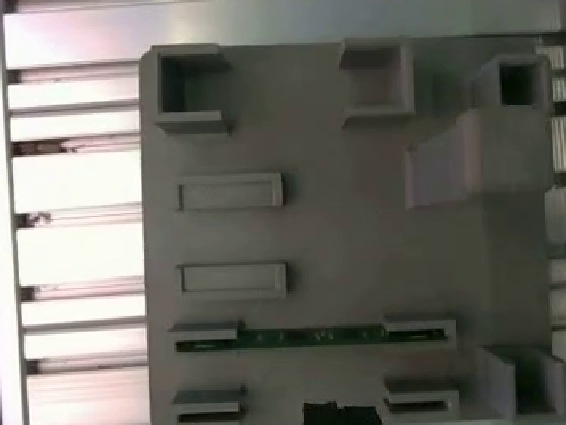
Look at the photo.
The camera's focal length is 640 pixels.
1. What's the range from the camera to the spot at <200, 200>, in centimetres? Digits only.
33.1
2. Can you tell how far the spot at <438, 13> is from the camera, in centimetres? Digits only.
34.7
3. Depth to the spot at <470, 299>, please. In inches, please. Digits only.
13.4
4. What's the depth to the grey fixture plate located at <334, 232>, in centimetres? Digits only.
33.9
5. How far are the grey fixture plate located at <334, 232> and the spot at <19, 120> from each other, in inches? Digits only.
7.2
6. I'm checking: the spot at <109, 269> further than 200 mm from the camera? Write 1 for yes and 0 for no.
1
